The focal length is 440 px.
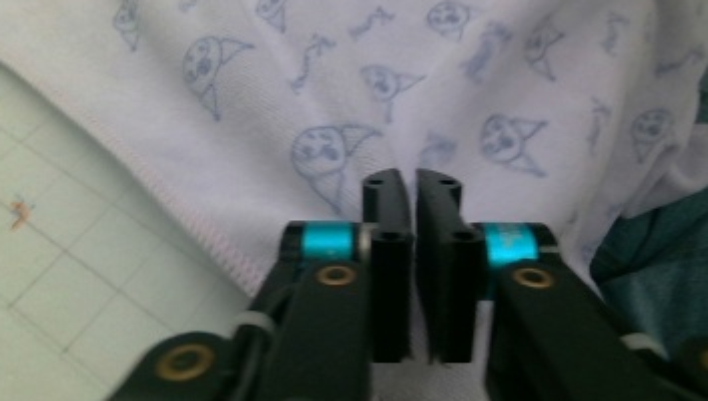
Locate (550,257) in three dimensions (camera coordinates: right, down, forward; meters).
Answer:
(0.037, 0.011, 0.080)

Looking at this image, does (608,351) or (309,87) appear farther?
(309,87)

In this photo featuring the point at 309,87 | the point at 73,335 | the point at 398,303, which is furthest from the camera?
the point at 309,87

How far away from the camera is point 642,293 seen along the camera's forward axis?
0.849ft

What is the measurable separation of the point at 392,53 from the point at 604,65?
0.260ft

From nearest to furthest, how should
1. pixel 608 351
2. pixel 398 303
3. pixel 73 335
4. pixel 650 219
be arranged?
pixel 608 351 < pixel 398 303 < pixel 73 335 < pixel 650 219

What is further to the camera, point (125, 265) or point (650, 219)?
point (650, 219)

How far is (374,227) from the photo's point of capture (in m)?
0.09

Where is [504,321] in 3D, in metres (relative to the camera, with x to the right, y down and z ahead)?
(0.024, 0.019, 0.069)

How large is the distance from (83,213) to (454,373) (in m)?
0.13

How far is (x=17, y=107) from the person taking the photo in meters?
0.17

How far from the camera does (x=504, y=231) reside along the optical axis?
3.32 inches

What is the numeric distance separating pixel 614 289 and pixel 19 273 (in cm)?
30.0

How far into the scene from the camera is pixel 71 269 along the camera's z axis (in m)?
0.14

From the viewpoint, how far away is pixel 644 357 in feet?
0.20

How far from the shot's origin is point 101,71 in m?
0.17

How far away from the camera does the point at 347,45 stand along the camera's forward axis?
16.3cm

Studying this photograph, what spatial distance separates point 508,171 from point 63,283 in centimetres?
14.1

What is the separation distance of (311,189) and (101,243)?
0.234 ft

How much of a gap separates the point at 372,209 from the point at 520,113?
0.260 feet

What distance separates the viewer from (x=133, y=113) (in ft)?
0.50

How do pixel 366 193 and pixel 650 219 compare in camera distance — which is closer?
pixel 366 193

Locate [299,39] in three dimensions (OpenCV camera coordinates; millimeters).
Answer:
(-20, -61, 163)
